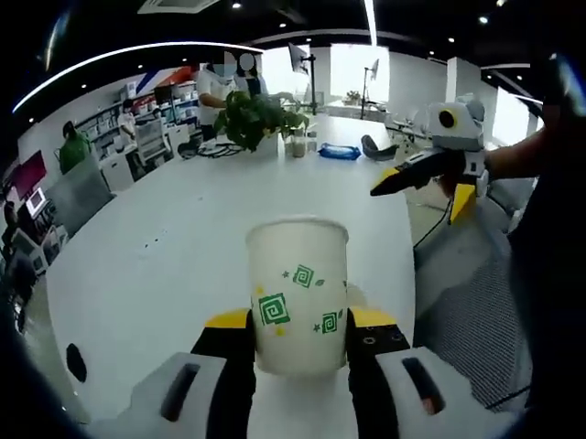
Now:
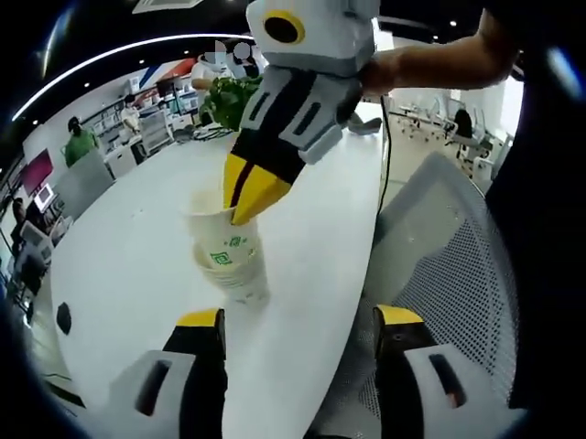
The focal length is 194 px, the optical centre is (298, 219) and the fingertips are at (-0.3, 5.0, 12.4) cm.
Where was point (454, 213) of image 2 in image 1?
[479, 254]
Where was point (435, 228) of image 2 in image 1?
[462, 264]
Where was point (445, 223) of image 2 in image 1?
[470, 261]
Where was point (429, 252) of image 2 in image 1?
[453, 285]
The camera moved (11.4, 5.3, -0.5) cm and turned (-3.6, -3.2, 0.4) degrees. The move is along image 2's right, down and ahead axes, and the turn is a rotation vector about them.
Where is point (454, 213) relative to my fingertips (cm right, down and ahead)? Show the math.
Same point in image 1: (479, 254)
Lens distortion: too large to triangulate
Depth by eye: about 19.2 cm
Right of the camera: about 20.4 cm
Down from the camera: about -0.8 cm
Offset = (right, down, depth) - fingertips = (20.4, -0.8, 19.2) - (-0.3, 5.0, 12.4) = (20.7, -5.8, 6.8) cm
Is that point where the fingertips would close? no
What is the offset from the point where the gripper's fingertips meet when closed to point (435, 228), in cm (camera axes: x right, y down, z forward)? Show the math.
Same point in image 1: (462, 264)
Lens distortion: too large to triangulate
Depth by eye: about 22.8 cm
Right of the camera: about 19.7 cm
Down from the camera: about 1.3 cm
Offset = (right, down, depth) - fingertips = (19.7, 1.3, 22.8) - (-0.3, 5.0, 12.4) = (20.0, -3.7, 10.4) cm
Is that point where the fingertips would close? no
